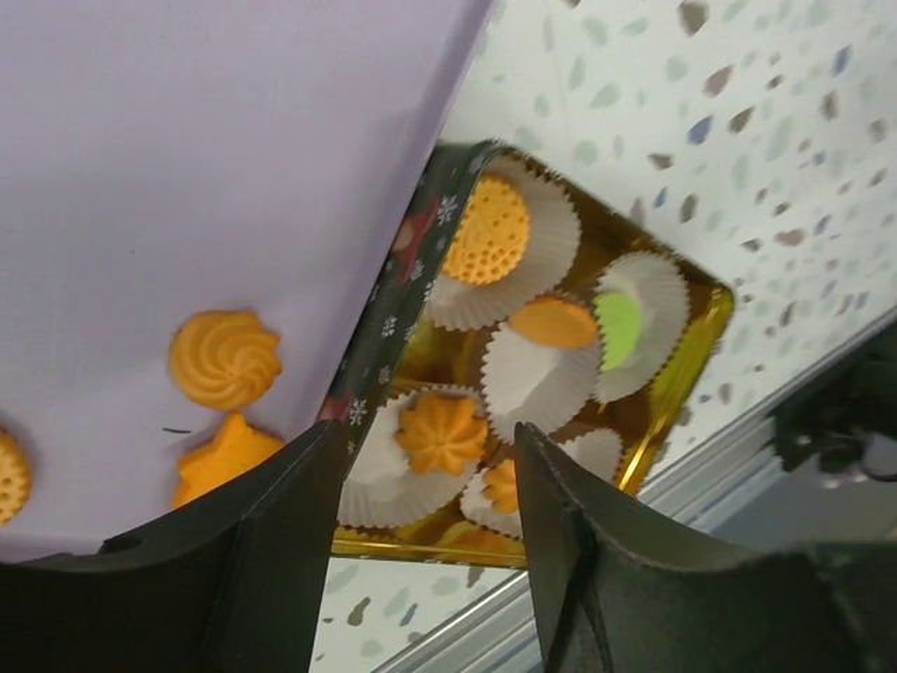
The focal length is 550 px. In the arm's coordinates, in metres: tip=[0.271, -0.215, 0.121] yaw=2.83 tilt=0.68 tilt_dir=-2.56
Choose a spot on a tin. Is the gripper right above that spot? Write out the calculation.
Tin: at (380, 338)
Where the gripper would land: (327, 329)
Gap right in the image ≈ 0.011 m
Gap up in the image ≈ 0.005 m
Image right, in the arm's axes = (cos(yaw), sin(yaw)) = (cos(2.83), sin(2.83)) = (-0.952, 0.307)
Image up, in the arm's axes = (-sin(yaw), cos(yaw)) = (-0.307, -0.952)
Move = gap right · image right + gap up · image up = 0.011 · (-0.952, 0.307) + 0.005 · (-0.307, -0.952) = (-0.012, -0.001) m
Target = tip + move = (0.271, -0.215) + (-0.012, -0.001) = (0.259, -0.216) m
Length of the move = √((-0.012)² + (-0.001)²) = 0.012 m
Lined up (within 0.02 m)? 0.012 < 0.02, so yes
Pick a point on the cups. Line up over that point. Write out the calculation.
Cups: at (526, 380)
Where the gripper would land: (327, 329)
Gap right in the image ≈ 0.097 m
Gap up in the image ≈ -0.038 m
Image right, in the arm's axes = (cos(yaw), sin(yaw)) = (cos(2.83), sin(2.83)) = (-0.952, 0.307)
Image up, in the arm's axes = (-sin(yaw), cos(yaw)) = (-0.307, -0.952)
Move = gap right · image right + gap up · image up = 0.097 · (-0.952, 0.307) + (-0.038) · (-0.307, -0.952) = (-0.081, 0.066) m
Target = tip + move = (0.271, -0.215) + (-0.081, 0.066) = (0.190, -0.149) m
Length of the move = √((-0.081)² + 0.066²) = 0.104 m
Already lined up (within 0.02 m)? 0.104 ≥ 0.02, so no
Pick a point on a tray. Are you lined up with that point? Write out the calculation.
Tray: at (212, 140)
Where the gripper would land: (327, 329)
Gap right in the image ≈ -0.037 m
Gap up in the image ≈ 0.075 m
Image right, in the arm's axes = (cos(yaw), sin(yaw)) = (cos(2.83), sin(2.83)) = (-0.952, 0.307)
Image up, in the arm's axes = (-sin(yaw), cos(yaw)) = (-0.307, -0.952)
Move = gap right · image right + gap up · image up = -0.037 · (-0.952, 0.307) + 0.075 · (-0.307, -0.952) = (0.012, -0.083) m
Target = tip + move = (0.271, -0.215) + (0.012, -0.083) = (0.283, -0.298) m
Length of the move = √(0.012² + (-0.083)²) = 0.084 m
Lined up (within 0.02 m)? 0.084 ≥ 0.02, so no
